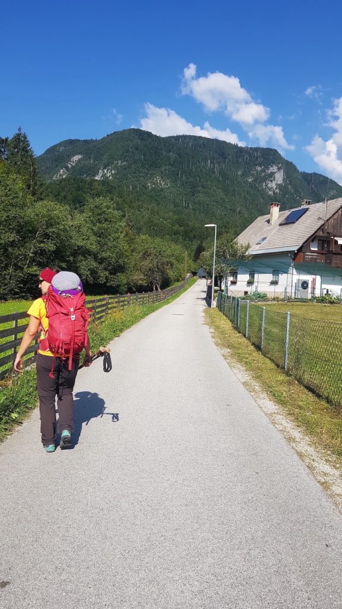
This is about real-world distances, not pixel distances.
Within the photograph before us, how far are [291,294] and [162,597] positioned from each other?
116 feet

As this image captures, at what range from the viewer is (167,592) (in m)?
2.15

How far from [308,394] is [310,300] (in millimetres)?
29133

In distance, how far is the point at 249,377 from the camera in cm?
791

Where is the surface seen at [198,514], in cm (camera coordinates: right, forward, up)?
(21, 293, -166)

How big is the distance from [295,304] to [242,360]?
952 inches

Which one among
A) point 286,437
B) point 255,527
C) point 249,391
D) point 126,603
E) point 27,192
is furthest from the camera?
point 27,192

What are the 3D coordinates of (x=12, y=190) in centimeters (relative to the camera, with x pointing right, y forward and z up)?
(-1317, 3081, 946)

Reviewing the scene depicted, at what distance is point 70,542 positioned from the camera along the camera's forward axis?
257cm

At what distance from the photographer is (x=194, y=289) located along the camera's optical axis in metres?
68.3

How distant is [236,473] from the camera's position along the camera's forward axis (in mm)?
3668

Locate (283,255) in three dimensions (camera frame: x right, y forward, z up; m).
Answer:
(11.66, 38.38, 5.08)

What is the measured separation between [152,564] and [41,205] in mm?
35994

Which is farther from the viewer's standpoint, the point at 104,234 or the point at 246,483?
the point at 104,234

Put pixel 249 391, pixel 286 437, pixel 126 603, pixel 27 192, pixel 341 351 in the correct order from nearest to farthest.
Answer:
1. pixel 126 603
2. pixel 286 437
3. pixel 249 391
4. pixel 341 351
5. pixel 27 192

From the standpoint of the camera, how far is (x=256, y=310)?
16.3m

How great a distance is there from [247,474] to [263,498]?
0.44 m

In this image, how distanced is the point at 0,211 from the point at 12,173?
1296cm

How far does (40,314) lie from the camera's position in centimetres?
391

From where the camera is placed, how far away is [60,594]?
2.13m

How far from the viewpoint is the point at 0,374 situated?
5.90m

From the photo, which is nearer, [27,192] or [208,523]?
[208,523]

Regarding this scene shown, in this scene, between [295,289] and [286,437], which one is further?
[295,289]
